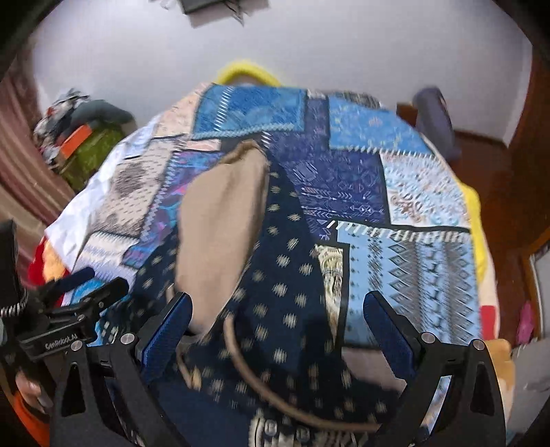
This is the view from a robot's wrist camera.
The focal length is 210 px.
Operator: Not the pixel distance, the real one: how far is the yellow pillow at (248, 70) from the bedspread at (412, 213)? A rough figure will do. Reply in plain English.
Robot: ~117 centimeters
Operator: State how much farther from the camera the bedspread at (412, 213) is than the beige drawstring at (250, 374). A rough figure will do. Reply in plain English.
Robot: Estimated 7 centimeters.
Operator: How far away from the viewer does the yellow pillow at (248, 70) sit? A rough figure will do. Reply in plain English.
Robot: Looks like 92 centimeters.
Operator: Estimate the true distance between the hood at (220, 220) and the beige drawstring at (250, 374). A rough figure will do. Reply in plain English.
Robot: 16 centimeters
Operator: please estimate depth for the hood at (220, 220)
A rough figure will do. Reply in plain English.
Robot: 22 centimeters from the camera.
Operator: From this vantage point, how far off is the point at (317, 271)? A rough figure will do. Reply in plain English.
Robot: It's roughly 18 centimeters from the lens.
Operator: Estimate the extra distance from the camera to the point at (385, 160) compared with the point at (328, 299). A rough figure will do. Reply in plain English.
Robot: Just about 10 centimeters.
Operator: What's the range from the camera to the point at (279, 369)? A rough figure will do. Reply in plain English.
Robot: 16 centimeters from the camera.
